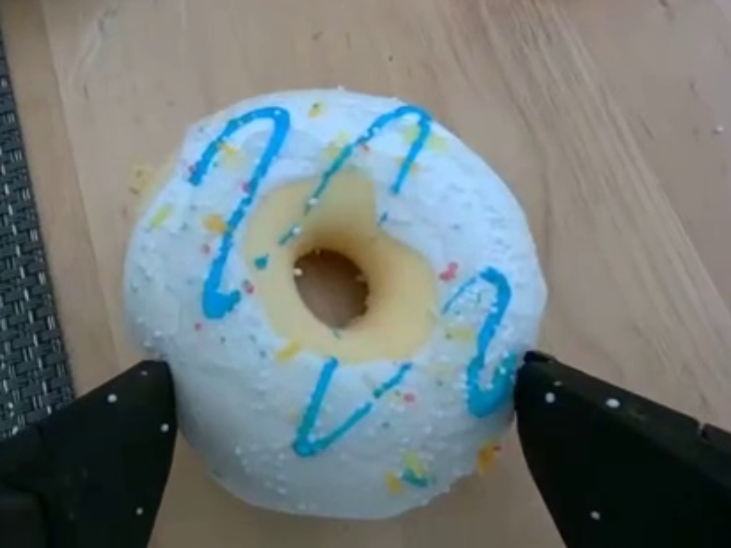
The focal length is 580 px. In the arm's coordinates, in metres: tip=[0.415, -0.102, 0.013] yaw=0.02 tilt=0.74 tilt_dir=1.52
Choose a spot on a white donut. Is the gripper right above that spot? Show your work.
White donut: pixel (341, 421)
Going straight down, the gripper lands at: (348, 375)
Gap right in the image ≈ -0.003 m
Gap up in the image ≈ -0.011 m
Image right, in the arm's axes = (cos(yaw), sin(yaw)) = (cos(0.02), sin(0.02)) = (1.000, 0.020)
Image up, in the arm's axes = (-sin(yaw), cos(yaw)) = (-0.020, 1.000)
Move = gap right · image right + gap up · image up = -0.003 · (1.000, 0.020) + (-0.011) · (-0.020, 1.000) = (-0.003, -0.011) m
New position = tip + move = (0.415, -0.102) + (-0.003, -0.011) = (0.412, -0.113) m
Distance to move = √((-0.003)² + (-0.011)²) = 0.011 m
Lined up (within 0.02 m)? 0.011 < 0.02, so yes
